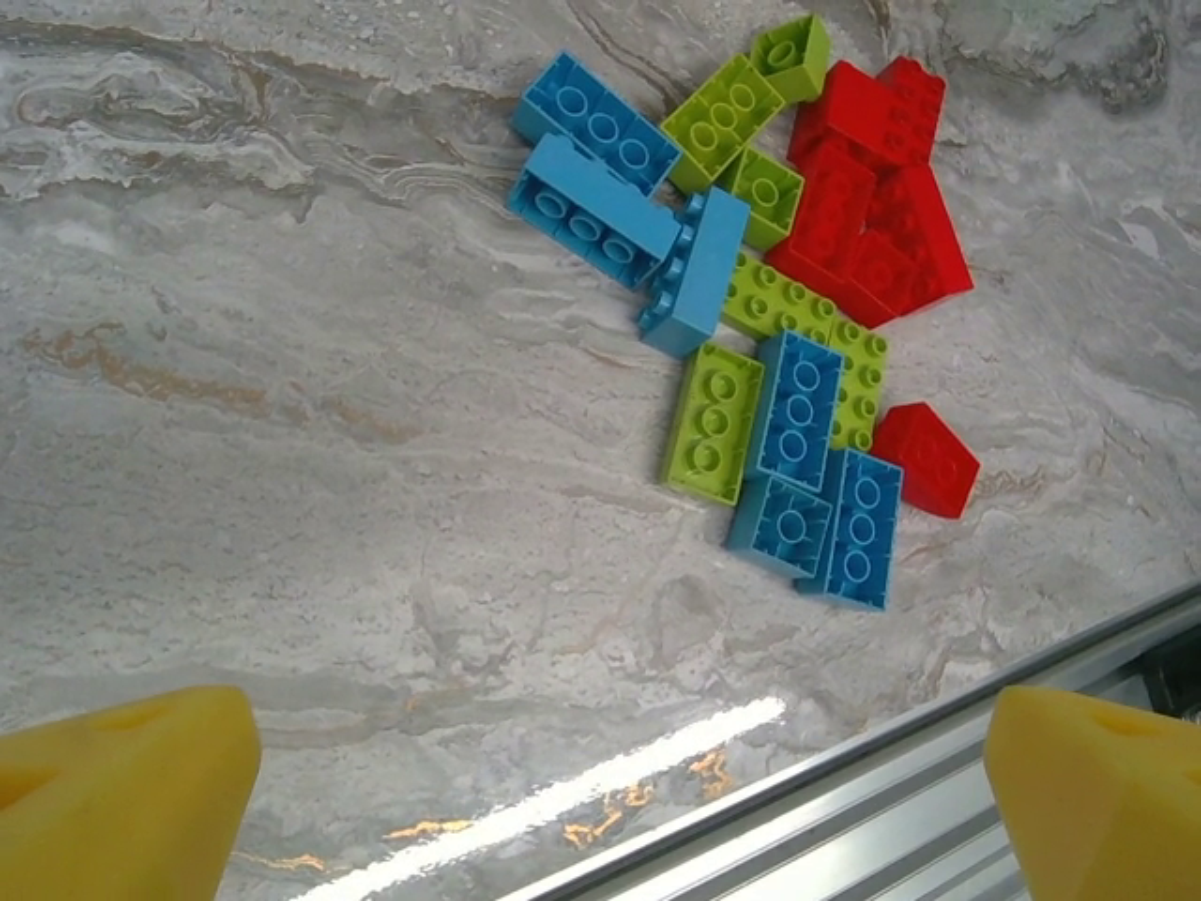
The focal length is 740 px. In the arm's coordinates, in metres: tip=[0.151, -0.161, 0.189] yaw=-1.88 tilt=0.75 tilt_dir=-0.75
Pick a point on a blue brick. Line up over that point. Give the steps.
Blue brick: at (569, 102)
Going straight down, the gripper lands at: (430, 655)
Gap right in the picture ~ 0.042 m
Gap up in the picture ~ 0.218 m
Picture right, in the arm's axes = (cos(yaw), sin(yaw)) = (cos(-1.88), sin(-1.88)) = (-0.304, -0.953)
Picture up, in the arm's axes = (-sin(yaw), cos(yaw)) = (0.953, -0.304)
Move = gap right * picture right + gap up * picture up = 0.042 * (-0.304, -0.953) + 0.218 * (0.953, -0.304) = (0.195, -0.106) m
New position = tip + move = (0.151, -0.161) + (0.195, -0.106) = (0.346, -0.267) m
Length of the move = sqrt(0.195**2 + (-0.106)**2) = 0.222 m
Already lined up (within 0.02 m)? 0.222 >= 0.02, so no
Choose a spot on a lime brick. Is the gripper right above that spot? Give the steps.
Lime brick: at (723, 380)
Going straight down, the gripper lands at: (430, 655)
Gap right in the picture ~ 0.116 m
Gap up in the picture ~ 0.111 m
Picture right, in the arm's axes = (cos(yaw), sin(yaw)) = (cos(-1.88), sin(-1.88)) = (-0.304, -0.953)
Picture up, in the arm's axes = (-sin(yaw), cos(yaw)) = (0.953, -0.304)
Move = gap right * picture right + gap up * picture up = 0.116 * (-0.304, -0.953) + 0.111 * (0.953, -0.304) = (0.071, -0.144) m
New position = tip + move = (0.151, -0.161) + (0.071, -0.144) = (0.222, -0.305) m
Length of the move = sqrt(0.071**2 + (-0.144)**2) = 0.161 m
Lined up (within 0.02 m)? 0.161 >= 0.02, so no
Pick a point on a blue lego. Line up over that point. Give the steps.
Blue lego: at (678, 323)
Going straight down, the gripper lands at: (430, 655)
Gap right in the picture ~ 0.085 m
Gap up in the picture ~ 0.126 m
Picture right, in the arm's axes = (cos(yaw), sin(yaw)) = (cos(-1.88), sin(-1.88)) = (-0.304, -0.953)
Picture up, in the arm's axes = (-sin(yaw), cos(yaw)) = (0.953, -0.304)
Move = gap right * picture right + gap up * picture up = 0.085 * (-0.304, -0.953) + 0.126 * (0.953, -0.304) = (0.094, -0.119) m
New position = tip + move = (0.151, -0.161) + (0.094, -0.119) = (0.245, -0.280) m
Length of the move = sqrt(0.094**2 + (-0.119)**2) = 0.152 m
Already lined up (within 0.02 m)? 0.152 >= 0.02, so no
